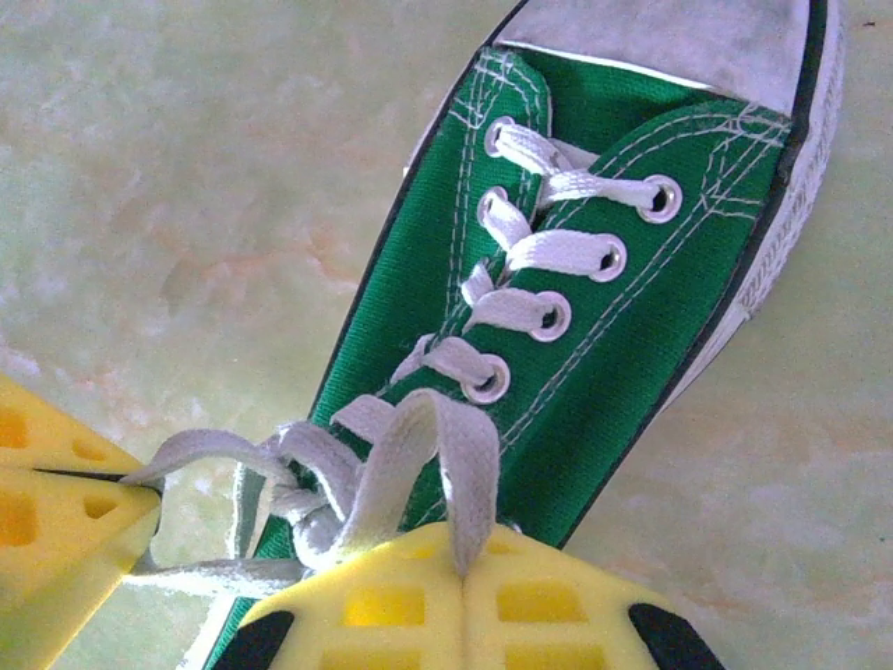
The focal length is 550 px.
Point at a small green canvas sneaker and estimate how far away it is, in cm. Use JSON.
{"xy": [606, 196], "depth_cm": 10.6}
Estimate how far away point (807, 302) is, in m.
0.132
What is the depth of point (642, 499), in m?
0.135
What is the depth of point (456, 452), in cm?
7.0
